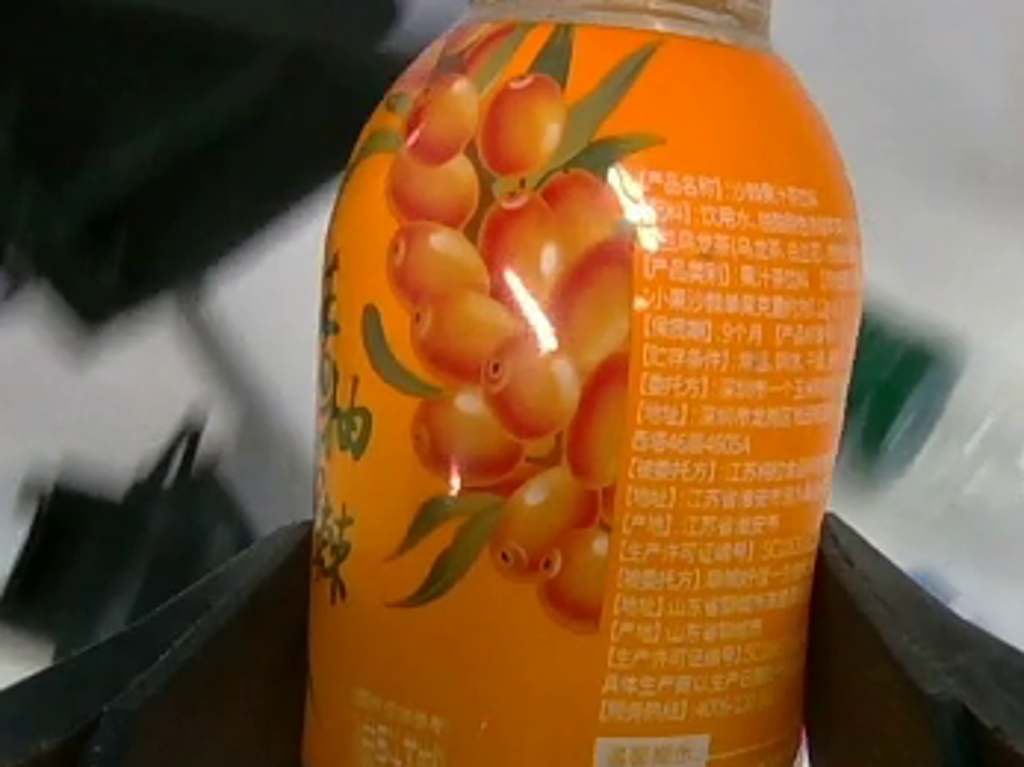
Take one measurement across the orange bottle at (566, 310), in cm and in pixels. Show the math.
Physical span ≈ 5.4 cm
Edges: (326, 297), (854, 326)
Span in the image = sqrt((854 - 326)^2 + (326 - 297)^2) = 529 px
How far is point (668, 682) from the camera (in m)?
0.111
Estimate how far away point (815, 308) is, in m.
0.115
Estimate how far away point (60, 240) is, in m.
0.198
